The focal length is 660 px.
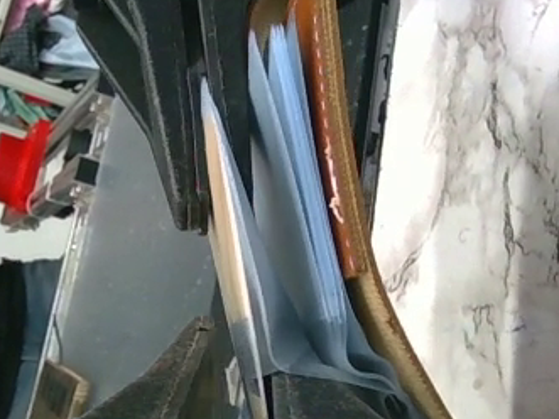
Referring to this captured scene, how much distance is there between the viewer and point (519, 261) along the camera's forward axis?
228 mm

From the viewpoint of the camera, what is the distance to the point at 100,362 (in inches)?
23.33

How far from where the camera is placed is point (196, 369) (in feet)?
0.39

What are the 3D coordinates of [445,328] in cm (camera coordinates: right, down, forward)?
(6.2, 4.5, 24.8)

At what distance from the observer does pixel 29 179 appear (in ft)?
3.36

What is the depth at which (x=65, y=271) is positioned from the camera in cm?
80.4

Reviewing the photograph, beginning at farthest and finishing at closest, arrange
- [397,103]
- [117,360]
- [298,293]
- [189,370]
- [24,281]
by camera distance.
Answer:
1. [24,281]
2. [117,360]
3. [397,103]
4. [298,293]
5. [189,370]

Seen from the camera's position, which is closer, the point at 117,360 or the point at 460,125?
the point at 460,125

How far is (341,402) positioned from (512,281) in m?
0.15

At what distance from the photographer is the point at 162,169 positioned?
14.3cm

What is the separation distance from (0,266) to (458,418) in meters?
1.07

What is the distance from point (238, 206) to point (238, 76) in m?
0.03

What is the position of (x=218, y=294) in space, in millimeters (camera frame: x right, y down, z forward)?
(-39, 54, 417)

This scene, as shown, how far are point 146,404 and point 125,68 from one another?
0.329 feet

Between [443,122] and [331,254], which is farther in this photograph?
[443,122]

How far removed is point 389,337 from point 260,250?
31 mm

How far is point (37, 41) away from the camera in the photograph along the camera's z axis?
77.94 inches

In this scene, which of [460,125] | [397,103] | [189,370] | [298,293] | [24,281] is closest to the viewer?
[189,370]

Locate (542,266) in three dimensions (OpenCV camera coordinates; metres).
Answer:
(0.087, 0.019, 0.219)

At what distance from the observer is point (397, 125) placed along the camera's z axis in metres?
0.31

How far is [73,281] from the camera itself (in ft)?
2.48

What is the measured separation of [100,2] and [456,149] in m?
0.15

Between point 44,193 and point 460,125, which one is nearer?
point 460,125
